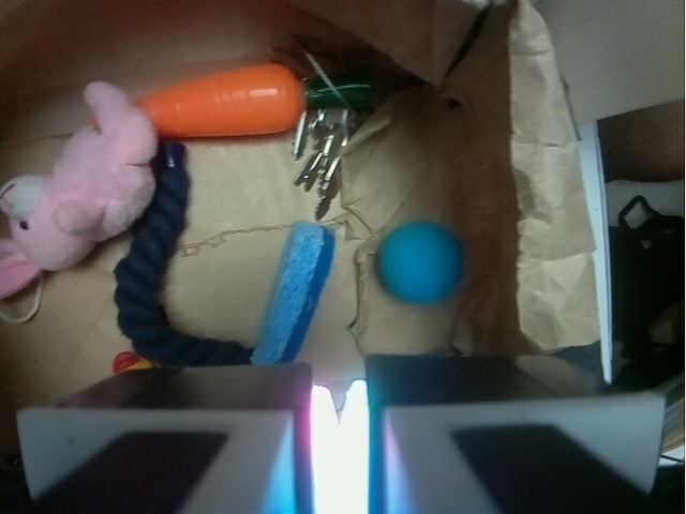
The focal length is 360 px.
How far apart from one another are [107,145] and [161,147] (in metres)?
0.034

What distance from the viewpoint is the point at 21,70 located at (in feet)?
0.472

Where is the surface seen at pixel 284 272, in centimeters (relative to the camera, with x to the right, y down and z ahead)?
(-2.0, 0.5, 17.0)

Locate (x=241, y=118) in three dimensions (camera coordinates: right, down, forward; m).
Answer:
(-0.039, -0.067, 0.163)

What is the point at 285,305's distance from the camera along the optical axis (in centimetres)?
16.9

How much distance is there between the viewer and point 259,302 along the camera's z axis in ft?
0.631

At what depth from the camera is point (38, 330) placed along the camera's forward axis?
0.170 metres

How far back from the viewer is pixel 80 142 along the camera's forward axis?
13.8cm

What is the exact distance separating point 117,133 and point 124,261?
5.8 cm

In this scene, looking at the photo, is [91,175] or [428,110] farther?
[428,110]

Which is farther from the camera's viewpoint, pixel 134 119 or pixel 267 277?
pixel 267 277

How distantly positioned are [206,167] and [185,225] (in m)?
0.032

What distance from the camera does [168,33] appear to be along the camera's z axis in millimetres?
156

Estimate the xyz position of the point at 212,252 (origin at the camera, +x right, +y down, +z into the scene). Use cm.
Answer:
(-6.0, -0.5, 18.6)

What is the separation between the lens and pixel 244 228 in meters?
0.188

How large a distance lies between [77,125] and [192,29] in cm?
7.3

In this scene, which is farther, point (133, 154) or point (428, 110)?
point (428, 110)

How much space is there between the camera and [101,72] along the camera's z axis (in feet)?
0.529

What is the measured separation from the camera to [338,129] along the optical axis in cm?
18.7

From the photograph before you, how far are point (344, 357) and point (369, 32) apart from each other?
16.4cm

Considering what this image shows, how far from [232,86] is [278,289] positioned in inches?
3.79
